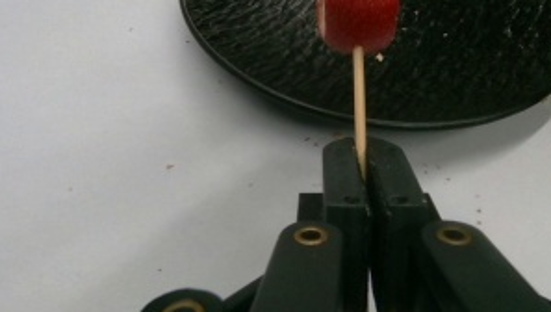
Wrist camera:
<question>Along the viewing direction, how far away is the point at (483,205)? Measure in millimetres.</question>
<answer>154 millimetres</answer>
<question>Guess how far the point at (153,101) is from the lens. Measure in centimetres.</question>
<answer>19.0 centimetres</answer>
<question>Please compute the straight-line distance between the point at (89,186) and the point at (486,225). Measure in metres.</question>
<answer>0.156 metres</answer>
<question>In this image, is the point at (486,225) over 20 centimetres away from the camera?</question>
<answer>no</answer>
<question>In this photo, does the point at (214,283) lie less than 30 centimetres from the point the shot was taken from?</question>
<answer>yes</answer>
